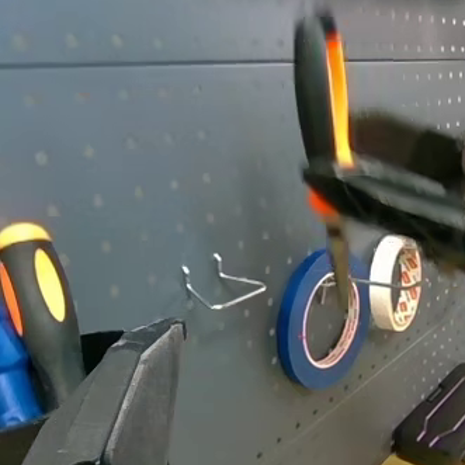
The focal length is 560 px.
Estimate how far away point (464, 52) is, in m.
0.575
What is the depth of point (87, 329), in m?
0.289
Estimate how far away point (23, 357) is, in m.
0.220
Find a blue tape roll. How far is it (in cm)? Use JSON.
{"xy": [313, 372], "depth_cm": 44.4}
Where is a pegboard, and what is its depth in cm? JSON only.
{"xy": [149, 143], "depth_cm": 29.6}
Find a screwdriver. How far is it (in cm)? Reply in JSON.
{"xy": [30, 267], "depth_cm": 22.3}
